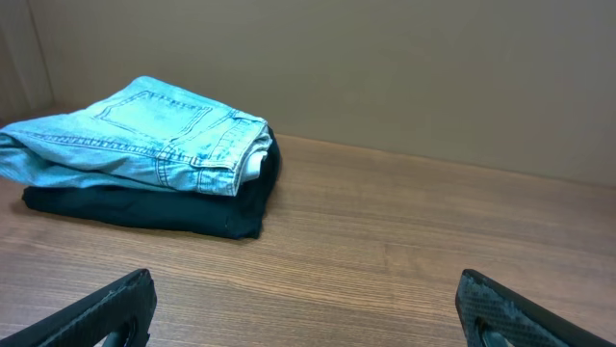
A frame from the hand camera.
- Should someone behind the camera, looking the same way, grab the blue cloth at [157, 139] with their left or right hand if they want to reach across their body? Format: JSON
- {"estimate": "right"}
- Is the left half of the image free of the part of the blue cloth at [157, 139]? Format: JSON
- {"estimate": "no"}
